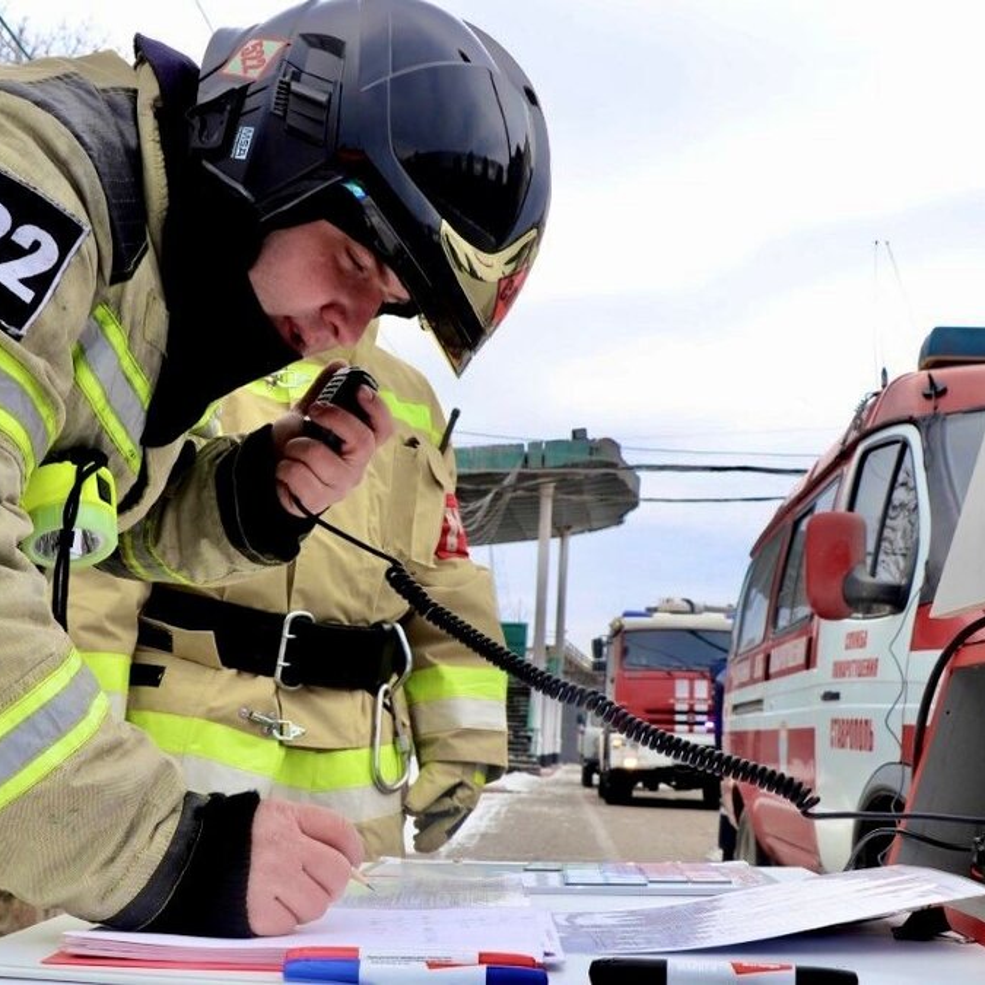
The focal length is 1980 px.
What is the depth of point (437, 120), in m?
1.50
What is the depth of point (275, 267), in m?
1.56
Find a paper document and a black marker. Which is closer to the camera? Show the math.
Paper document: pixel (343, 934), depth ≈ 126.3 cm
Black marker: pixel (711, 971), depth ≈ 112.5 cm
Comparison: 112.5 < 126.3
Closer: black marker
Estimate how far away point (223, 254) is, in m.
1.52
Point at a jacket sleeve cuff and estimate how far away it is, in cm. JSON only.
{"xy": [200, 873], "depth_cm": 123.0}
